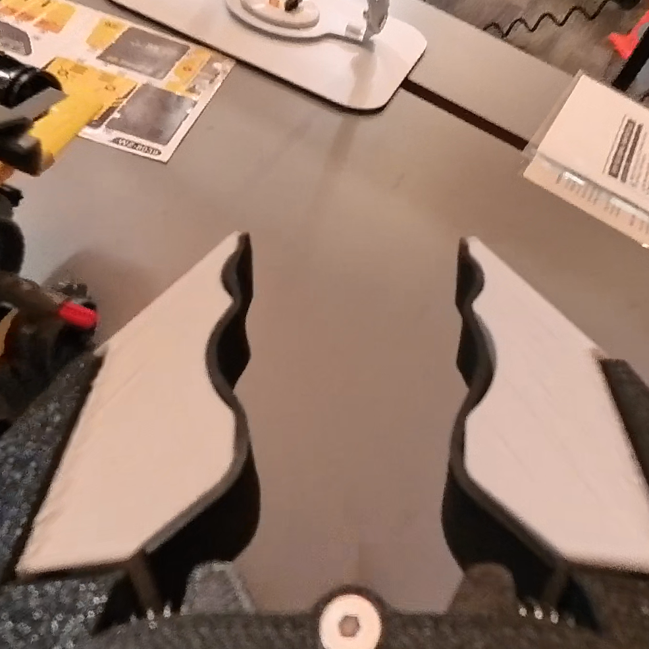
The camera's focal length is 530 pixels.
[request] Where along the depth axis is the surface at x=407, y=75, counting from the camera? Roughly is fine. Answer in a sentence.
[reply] The surface at x=407, y=75 sits 40 cm from the camera.
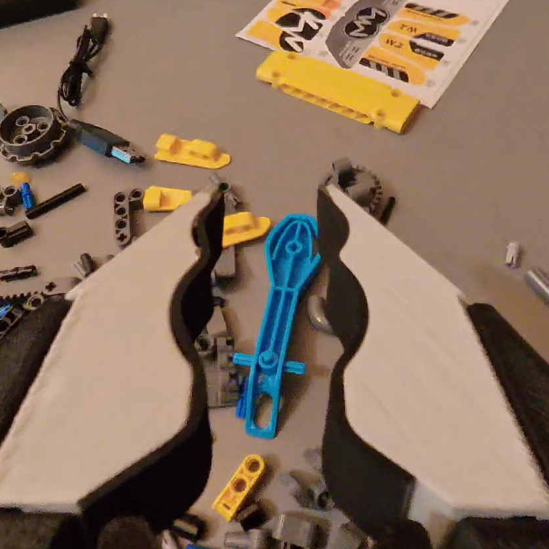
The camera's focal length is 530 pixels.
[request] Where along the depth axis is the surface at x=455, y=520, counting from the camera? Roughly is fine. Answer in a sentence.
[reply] The surface at x=455, y=520 sits 6 cm from the camera.
